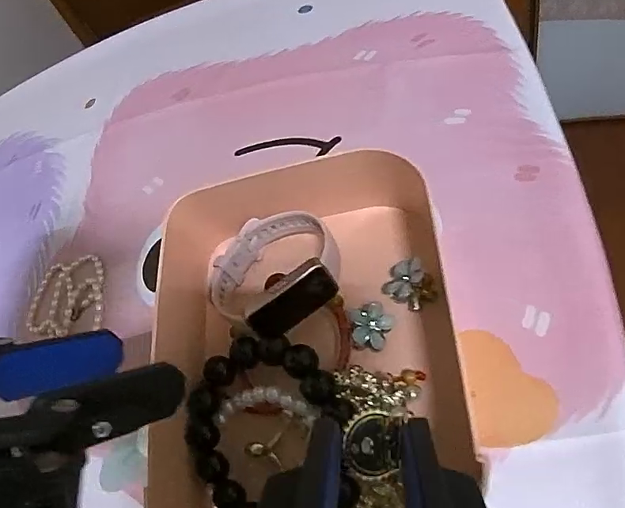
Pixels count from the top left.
I want to know how far the point at (259,398) is from the camera.
approximately 20.6 cm

I want to know how far the point at (350,374) is from the camera.
approximately 20.4 cm

I want to know how far the point at (210,22) is from the camera.
approximately 41.3 cm

I want to know how far the point at (554,392) is from the camera.
approximately 18.4 cm

I want to know how far the point at (572,205) is from the camera.
approximately 22.5 cm

I want to know how far the point at (540,268) is from the camera.
approximately 21.4 cm

What depth does the camera see the point at (333,460) at?
approximately 10.1 cm

